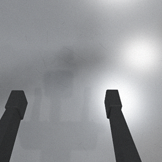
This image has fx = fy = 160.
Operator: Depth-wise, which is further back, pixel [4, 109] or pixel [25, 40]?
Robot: I think pixel [4, 109].
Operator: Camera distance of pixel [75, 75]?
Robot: 22.4 cm.
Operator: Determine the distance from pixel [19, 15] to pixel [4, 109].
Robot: Estimated: 14.2 cm.
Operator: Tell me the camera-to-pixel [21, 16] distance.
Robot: Depth: 20.2 cm.
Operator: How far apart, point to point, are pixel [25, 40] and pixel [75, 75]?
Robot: My estimate is 8.2 cm.
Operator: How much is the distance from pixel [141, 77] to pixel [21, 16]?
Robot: roughly 17.8 cm
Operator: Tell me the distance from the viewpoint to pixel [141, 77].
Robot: Depth: 21.9 cm.
